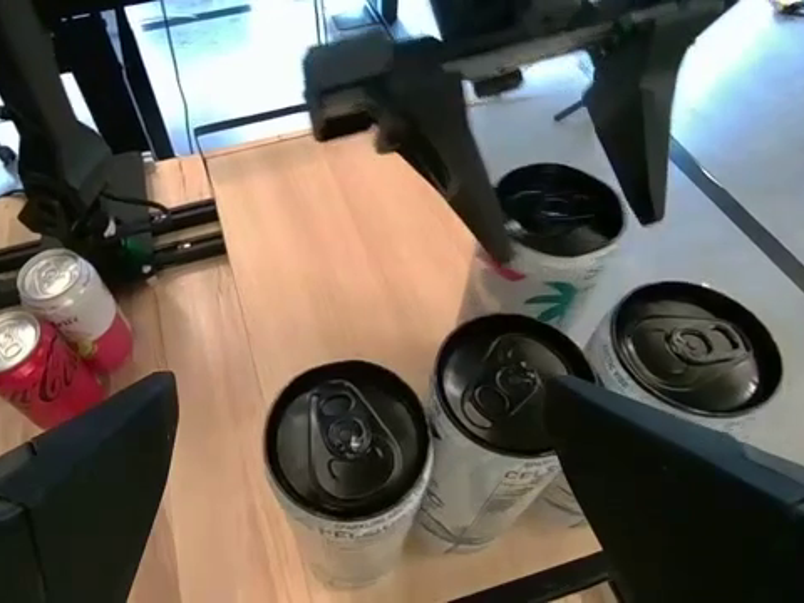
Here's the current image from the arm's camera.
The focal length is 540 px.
Query: How far should the hand move laterally to line up with the red can at (32, 369) (inches)?
Result: 9.4 inches left
Query: what in-plane offset gets the end effector aligned with the black-topped can at (349, 454) in the wrist cam view
I need it in inches.
Result: 0.1 inches left, 2.0 inches down
Query: How far ahead of your fingertips is the red can at (32, 369), counting only the way the gripper faces (inches)?
Result: 10.9 inches
Query: Tell me whether the jaws would still fall short of the black-topped can at (349, 454) once pushed 3.3 inches along their axis. True or false?
Result: false
Query: Should the end effector go left or right so it's aligned with the tall silver printed beverage can at (505, 352)?
Result: right
Query: how much further forward from the gripper tips to the tall silver printed beverage can at (505, 352)
I need it in inches.
Result: 3.0 inches
